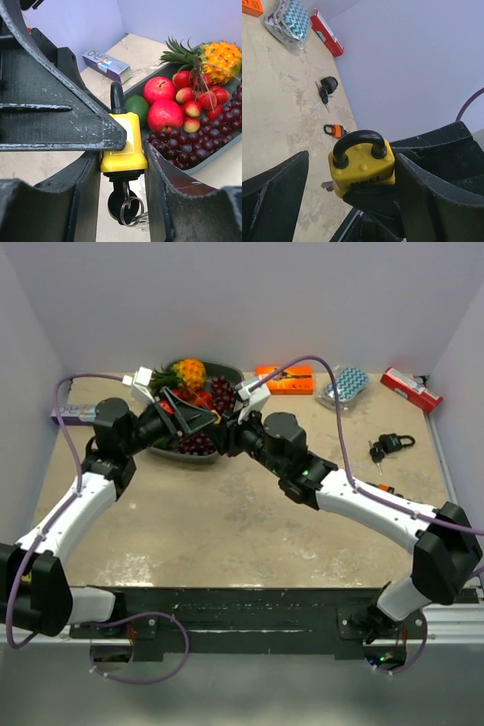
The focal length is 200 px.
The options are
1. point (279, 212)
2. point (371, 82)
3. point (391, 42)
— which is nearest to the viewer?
point (279, 212)

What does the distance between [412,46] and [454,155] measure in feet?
2.117

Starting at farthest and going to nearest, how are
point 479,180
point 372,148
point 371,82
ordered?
point 371,82 > point 479,180 > point 372,148

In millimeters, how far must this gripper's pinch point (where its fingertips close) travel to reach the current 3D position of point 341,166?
20

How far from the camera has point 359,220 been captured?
0.643 metres

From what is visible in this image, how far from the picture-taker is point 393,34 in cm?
75.9

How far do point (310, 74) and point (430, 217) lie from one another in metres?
0.626

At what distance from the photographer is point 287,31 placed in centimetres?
51.9

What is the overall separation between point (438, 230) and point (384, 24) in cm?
81.2

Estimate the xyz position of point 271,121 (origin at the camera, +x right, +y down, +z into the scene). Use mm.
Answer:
(-210, 2, 449)

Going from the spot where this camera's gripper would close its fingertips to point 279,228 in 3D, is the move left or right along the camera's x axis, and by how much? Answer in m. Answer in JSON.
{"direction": "left", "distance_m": 0.031}

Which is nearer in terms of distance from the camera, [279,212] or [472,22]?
[279,212]

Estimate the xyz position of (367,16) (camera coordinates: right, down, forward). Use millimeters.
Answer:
(17, -417, 782)

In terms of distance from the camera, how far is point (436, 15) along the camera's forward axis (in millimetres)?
694

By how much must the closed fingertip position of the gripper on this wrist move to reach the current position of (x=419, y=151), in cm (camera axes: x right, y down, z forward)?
(6.1, 0.2, 3.2)

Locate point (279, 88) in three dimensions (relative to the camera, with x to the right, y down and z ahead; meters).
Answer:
(-0.214, -0.084, 0.497)

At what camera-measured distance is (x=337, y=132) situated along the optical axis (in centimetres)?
65.2

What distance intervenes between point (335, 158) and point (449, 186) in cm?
6.9

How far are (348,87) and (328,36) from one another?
22.0 centimetres

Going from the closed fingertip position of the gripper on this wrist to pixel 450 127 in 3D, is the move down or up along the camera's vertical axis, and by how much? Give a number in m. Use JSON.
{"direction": "up", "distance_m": 0.019}

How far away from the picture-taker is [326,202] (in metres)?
0.538

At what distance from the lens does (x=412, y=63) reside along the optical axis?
2.469 ft

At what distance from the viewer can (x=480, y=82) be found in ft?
2.241

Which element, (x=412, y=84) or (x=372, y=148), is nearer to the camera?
(x=372, y=148)

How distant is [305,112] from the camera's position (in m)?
0.563

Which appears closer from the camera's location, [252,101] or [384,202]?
[384,202]

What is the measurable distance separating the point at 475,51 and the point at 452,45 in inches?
2.98
